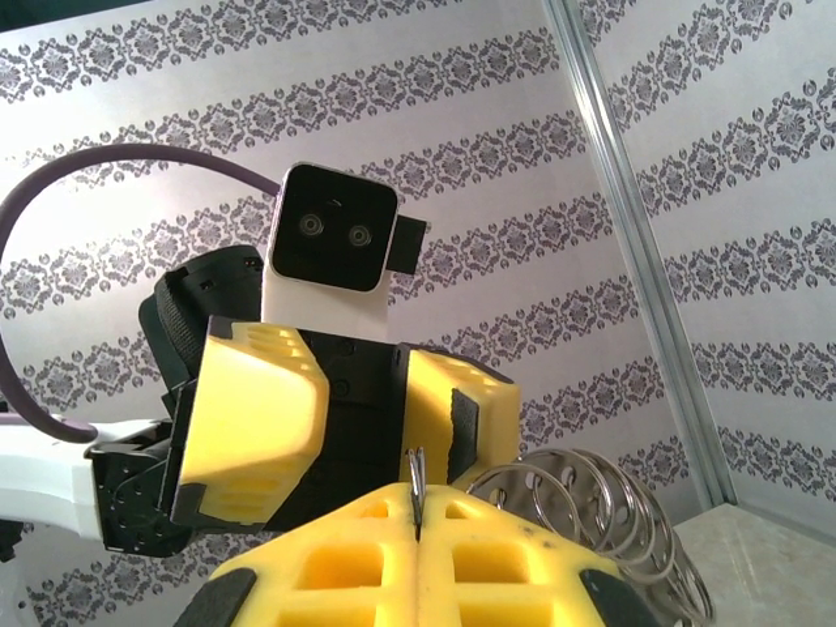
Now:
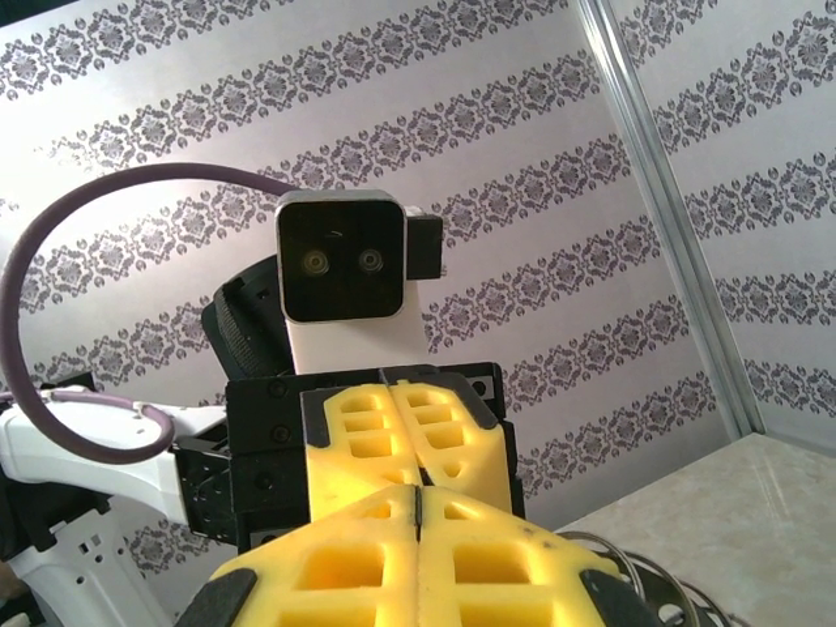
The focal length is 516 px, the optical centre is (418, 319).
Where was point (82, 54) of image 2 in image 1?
[70, 69]
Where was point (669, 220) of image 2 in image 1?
[648, 281]
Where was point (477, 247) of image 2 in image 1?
[456, 294]
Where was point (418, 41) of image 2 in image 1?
[411, 87]
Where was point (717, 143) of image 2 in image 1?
[698, 209]
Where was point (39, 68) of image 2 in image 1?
[23, 79]
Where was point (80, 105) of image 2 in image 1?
[61, 118]
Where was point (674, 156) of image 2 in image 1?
[655, 219]
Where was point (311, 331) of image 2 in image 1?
moved
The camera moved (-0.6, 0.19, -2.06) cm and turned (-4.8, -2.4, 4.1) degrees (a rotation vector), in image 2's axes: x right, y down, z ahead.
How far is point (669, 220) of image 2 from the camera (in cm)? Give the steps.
Same point in image 1: (648, 281)
Lens distortion: small
With the camera's turn undone = (648, 281) rotated by (4.8, 2.4, -4.1) degrees = (672, 218)
Disparity in x = 672 − 669 = 3 px, too small to triangulate
Depth by eye ≈ 78.8 cm
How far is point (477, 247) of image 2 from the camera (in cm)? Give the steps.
Same point in image 1: (456, 294)
Lens distortion: small
With the camera's turn undone = (456, 294) rotated by (4.8, 2.4, -4.1) degrees = (475, 247)
Disparity in x = 475 − 477 = -2 px, too small to triangulate
Depth by eye ≈ 77.2 cm
